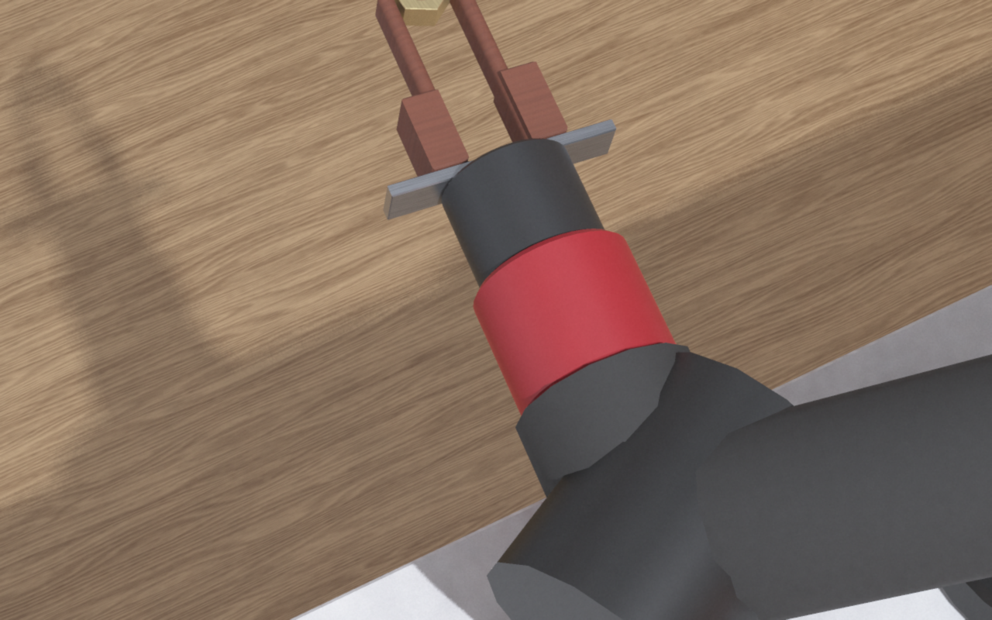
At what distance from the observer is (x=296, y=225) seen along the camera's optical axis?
6.925ft

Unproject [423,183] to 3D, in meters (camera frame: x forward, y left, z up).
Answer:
(0.948, 0.031, 0.054)

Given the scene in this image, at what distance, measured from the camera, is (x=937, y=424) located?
0.81 meters

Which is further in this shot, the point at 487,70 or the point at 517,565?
the point at 487,70

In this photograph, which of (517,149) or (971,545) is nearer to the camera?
(971,545)

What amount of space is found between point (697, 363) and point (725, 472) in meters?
0.06

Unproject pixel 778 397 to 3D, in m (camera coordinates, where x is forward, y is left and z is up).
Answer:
(0.875, -0.112, -0.035)

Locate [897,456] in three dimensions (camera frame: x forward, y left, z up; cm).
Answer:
(81.2, -14.7, -5.4)

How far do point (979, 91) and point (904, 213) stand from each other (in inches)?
6.45

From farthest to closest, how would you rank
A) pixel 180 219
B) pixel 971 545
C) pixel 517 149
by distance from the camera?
pixel 180 219 → pixel 517 149 → pixel 971 545

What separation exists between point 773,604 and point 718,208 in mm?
1284

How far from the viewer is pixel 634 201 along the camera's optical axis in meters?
2.12

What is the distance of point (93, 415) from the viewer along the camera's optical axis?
2.02 metres

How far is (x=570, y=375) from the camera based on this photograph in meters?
0.90

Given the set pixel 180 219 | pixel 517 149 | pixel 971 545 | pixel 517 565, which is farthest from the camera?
pixel 180 219

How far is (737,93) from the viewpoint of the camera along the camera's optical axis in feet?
7.15

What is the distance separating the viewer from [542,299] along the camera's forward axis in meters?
0.91

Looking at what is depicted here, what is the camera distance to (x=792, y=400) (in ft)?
3.40

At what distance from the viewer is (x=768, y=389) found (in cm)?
87.6

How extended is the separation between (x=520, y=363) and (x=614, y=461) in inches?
2.63

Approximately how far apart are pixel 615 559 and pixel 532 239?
5.95 inches

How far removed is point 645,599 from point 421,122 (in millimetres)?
244

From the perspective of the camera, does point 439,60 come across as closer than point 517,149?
No
